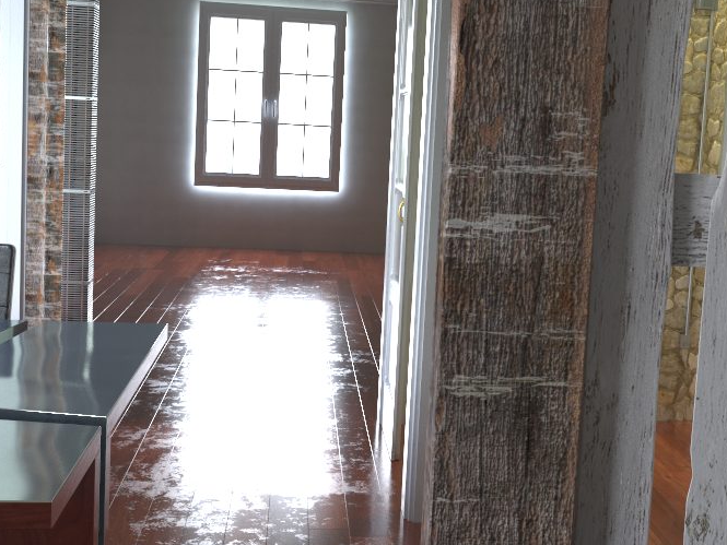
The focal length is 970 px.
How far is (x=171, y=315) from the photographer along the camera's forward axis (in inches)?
280

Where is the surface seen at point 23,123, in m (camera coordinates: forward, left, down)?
(4.21, 1.45, -0.64)

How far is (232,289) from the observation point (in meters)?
8.25

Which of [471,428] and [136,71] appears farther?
[136,71]

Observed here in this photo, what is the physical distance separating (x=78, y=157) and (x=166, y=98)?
6.59 metres

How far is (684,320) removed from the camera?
488cm

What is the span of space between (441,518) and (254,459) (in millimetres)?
3104

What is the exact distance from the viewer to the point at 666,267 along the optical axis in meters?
1.19

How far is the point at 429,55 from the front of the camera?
11.0ft

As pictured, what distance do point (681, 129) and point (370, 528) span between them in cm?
256

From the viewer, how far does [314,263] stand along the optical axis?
9971 millimetres

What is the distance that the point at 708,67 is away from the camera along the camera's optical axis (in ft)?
15.3

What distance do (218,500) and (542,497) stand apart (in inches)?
107

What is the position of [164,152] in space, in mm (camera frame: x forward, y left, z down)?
(10702, 2171, -1321)

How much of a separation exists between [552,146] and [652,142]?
0.14 m

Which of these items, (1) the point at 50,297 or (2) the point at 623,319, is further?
(1) the point at 50,297

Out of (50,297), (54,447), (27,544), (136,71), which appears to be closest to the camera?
(54,447)

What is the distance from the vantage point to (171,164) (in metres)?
10.7

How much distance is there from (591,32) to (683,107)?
3.89 metres

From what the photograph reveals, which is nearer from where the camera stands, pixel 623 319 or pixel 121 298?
pixel 623 319

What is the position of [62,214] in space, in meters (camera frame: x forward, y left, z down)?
(4.23, 1.28, -0.25)

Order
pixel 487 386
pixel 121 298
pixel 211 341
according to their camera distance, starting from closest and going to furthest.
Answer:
pixel 487 386
pixel 211 341
pixel 121 298

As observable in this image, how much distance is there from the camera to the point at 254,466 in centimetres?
410
